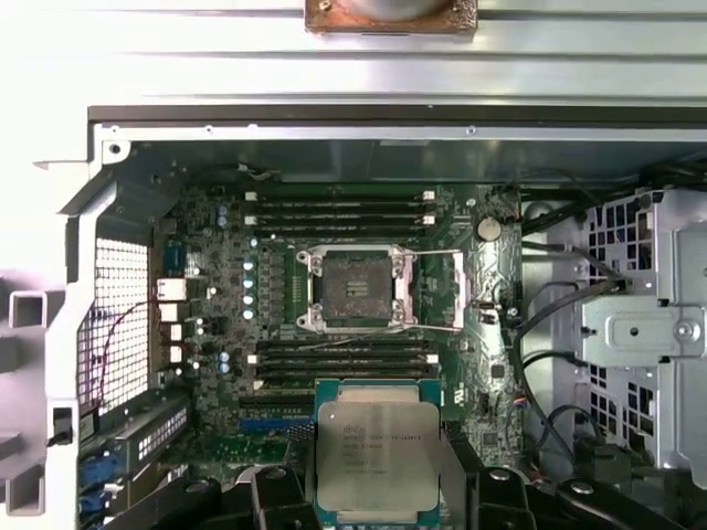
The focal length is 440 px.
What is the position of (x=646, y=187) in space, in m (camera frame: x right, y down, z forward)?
(0.219, -0.061, 0.321)

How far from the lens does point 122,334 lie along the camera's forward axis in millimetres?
299

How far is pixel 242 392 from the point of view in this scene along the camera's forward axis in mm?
374

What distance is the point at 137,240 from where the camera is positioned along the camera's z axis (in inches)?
12.67

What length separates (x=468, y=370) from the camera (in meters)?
0.38

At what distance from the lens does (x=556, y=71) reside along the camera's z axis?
1.327ft

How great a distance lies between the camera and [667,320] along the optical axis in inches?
11.72

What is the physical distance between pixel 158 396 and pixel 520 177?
342 millimetres

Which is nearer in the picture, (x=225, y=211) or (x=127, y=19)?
(x=225, y=211)

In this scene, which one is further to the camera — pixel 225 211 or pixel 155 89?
pixel 155 89

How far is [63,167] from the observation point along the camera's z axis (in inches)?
9.04

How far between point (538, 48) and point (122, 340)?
0.43 metres

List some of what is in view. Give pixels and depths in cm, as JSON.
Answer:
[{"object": "green motherboard", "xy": [222, 277], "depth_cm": 37.6}, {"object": "socket", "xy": [351, 289], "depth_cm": 37.5}, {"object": "cpu", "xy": [378, 457], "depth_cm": 15.3}]

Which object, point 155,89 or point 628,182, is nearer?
point 628,182

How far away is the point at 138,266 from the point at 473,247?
27.0 cm

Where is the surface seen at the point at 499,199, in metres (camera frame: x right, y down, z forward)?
(0.129, -0.061, 0.381)

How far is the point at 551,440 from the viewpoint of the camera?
1.213ft
